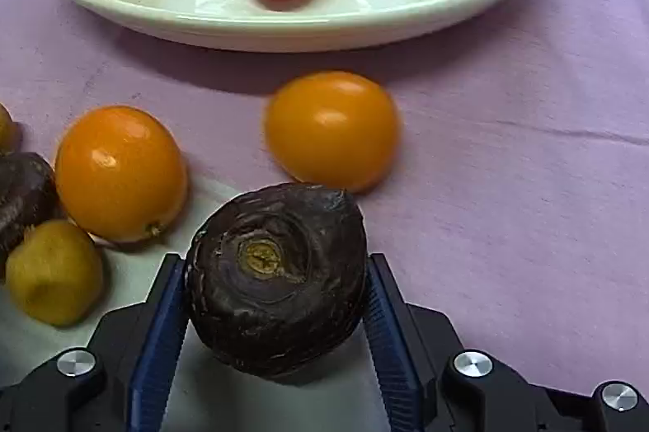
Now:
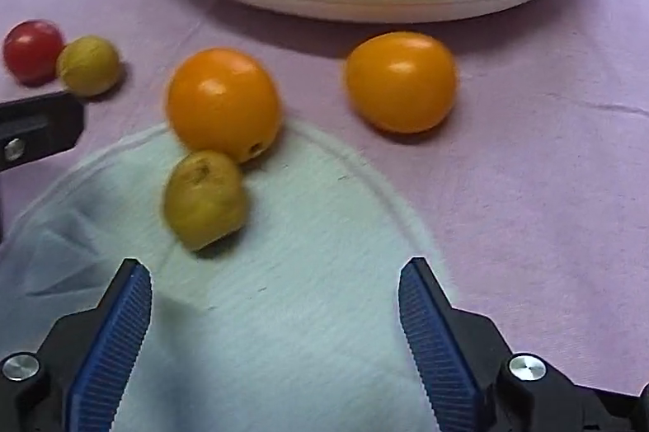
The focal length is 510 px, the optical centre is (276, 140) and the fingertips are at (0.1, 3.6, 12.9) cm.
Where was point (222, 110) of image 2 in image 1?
[114, 184]
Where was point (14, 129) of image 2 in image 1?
out of view
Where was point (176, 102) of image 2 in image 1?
[64, 175]
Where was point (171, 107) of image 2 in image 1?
[60, 181]
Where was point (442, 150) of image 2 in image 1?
[383, 208]
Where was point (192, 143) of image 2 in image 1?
[83, 223]
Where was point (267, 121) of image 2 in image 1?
[168, 193]
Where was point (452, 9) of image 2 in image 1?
[392, 32]
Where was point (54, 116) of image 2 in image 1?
out of view
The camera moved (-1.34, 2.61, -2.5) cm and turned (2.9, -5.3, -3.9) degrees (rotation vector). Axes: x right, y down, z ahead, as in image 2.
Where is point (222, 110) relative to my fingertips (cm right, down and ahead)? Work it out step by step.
Match in image 1: (114, 184)
Lens distortion: small
With the camera's turn undone = (114, 184) rotated by (-2.9, 5.3, 3.9) degrees = (160, 199)
Disparity in y = 199 - 110 = 89 px
Pixels from centre = 199 - 140 = 59 px
Depth = (focal length × move down - pixels from centre × move ahead) / disparity = (510 × 2.61 - 59 × (-2.5)) / 89 = (1331.1 - (-147.5)) / 89 = 1478.6 / 89 = 16.6 cm
Right of the camera = (x - centre x) × depth / focal length = (222 - 276) × 16.6 / 510 = -1.8 cm
Down from the camera = (y - centre y) × depth / focal length = (110 - 140) × 16.6 / 510 = -1.0 cm
Offset = (right, down, depth) - fingertips = (-1.8, -1.0, 16.6) - (0.1, 3.6, 12.9) = (-1.9, -4.6, 3.7) cm
Between the fingers? no
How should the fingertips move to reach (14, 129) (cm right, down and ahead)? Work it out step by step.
Match in image 1: out of view, so can't triangulate
Depth by eye ≈ 12.1 cm
Right of the camera ≈ -6.9 cm
Down from the camera ≈ -0.3 cm
Offset = (right, down, depth) - fingertips = (-6.9, -0.3, 12.1) - (0.1, 3.6, 12.9) = (-7.0, -3.9, -0.8) cm
Between the fingers? no
